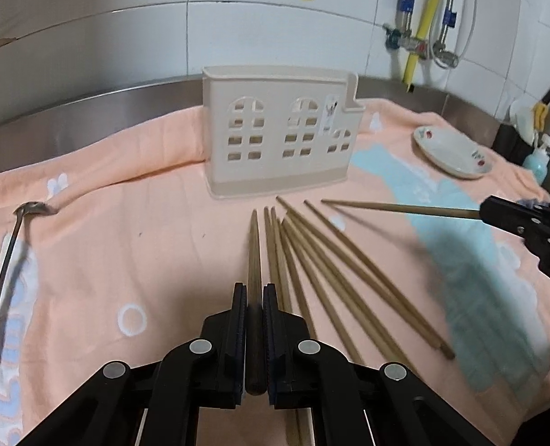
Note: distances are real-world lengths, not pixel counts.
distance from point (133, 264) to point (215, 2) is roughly 0.332 metres
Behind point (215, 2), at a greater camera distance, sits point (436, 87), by 0.290 metres.
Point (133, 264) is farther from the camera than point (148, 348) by 0.054 metres.
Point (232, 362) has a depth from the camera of 0.069 metres.
